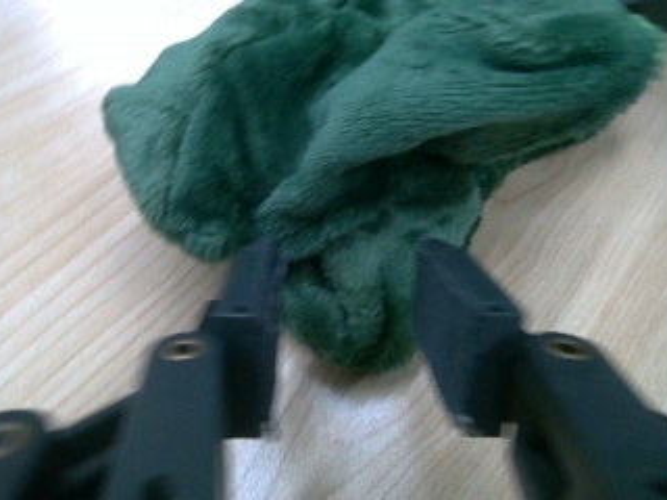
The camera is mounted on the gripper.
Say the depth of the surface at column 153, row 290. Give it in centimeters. 14.9 centimeters
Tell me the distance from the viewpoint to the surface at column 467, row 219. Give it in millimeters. 127 millimeters
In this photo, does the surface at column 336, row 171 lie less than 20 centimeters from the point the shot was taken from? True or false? true
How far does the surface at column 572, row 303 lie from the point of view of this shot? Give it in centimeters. 14.2 centimeters
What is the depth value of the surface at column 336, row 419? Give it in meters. 0.125 meters
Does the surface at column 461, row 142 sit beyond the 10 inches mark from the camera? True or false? false
